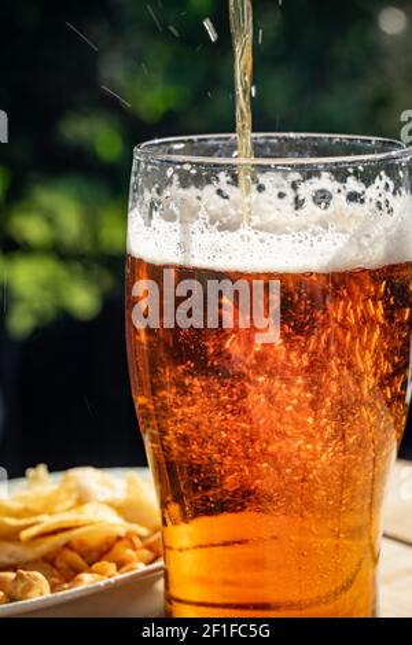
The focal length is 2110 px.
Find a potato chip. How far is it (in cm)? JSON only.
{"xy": [72, 520], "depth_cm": 87.1}
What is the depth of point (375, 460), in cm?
81.3
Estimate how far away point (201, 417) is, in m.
0.80
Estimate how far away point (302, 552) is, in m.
0.80
